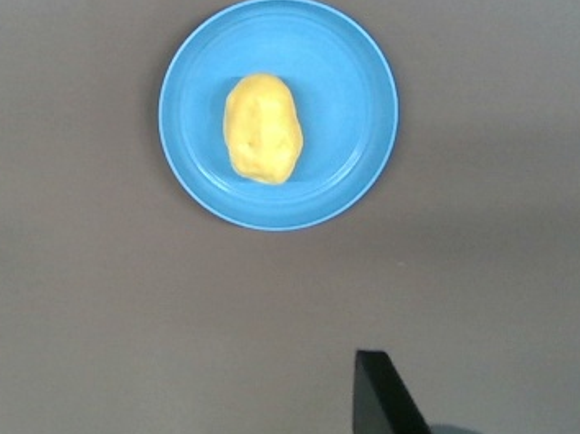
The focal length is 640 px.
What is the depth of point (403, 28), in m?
0.530
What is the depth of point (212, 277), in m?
0.579
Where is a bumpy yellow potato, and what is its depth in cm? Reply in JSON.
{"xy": [261, 122], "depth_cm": 49.7}
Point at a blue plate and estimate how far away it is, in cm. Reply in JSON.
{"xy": [300, 40], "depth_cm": 52.7}
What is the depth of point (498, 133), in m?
0.546
